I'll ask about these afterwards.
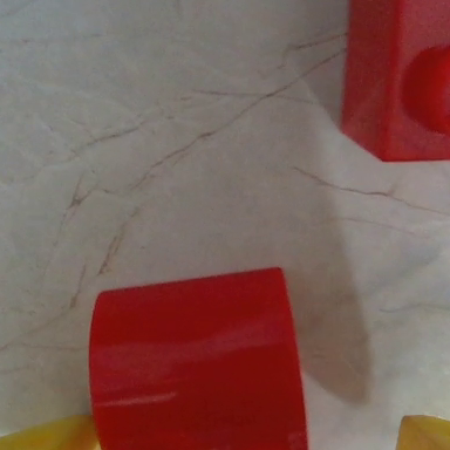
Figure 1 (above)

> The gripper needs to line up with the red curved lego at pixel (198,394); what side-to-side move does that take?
7 mm left.
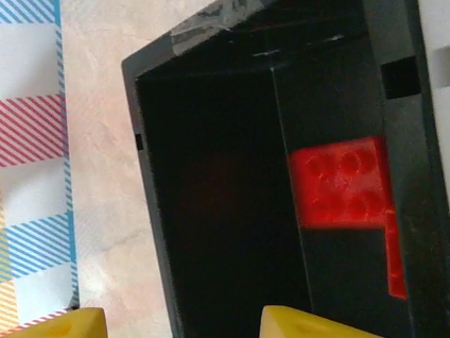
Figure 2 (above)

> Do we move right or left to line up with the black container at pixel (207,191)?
Right.
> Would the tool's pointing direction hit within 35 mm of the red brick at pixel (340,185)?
Nope.
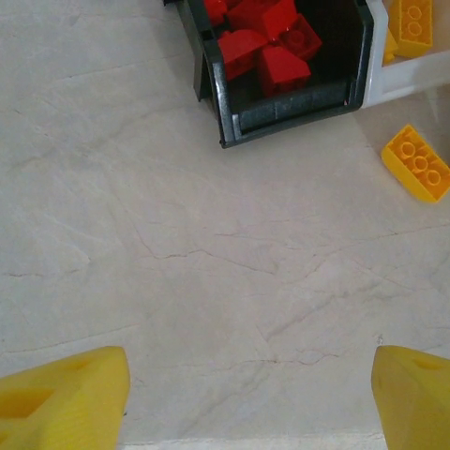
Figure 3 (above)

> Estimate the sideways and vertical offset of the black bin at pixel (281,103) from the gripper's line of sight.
25 mm right, 35 mm up.
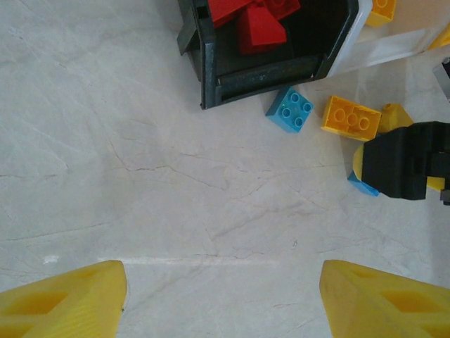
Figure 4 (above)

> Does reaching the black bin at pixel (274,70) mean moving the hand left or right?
Right.
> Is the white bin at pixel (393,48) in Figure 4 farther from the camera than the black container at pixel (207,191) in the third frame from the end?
Yep.
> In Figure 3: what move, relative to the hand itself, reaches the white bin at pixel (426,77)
148 mm right, 51 mm up, 259 mm forward.
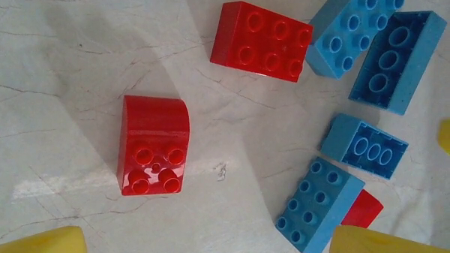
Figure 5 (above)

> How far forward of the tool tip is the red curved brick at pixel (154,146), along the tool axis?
Around 58 mm.
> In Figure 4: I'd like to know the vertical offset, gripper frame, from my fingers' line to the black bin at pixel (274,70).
47 mm up.
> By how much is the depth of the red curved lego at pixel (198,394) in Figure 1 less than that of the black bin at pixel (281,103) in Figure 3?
204 mm.
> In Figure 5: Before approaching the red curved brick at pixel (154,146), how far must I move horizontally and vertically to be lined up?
26 mm left, 3 mm up.
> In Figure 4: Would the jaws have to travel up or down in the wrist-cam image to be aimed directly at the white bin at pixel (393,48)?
Up.
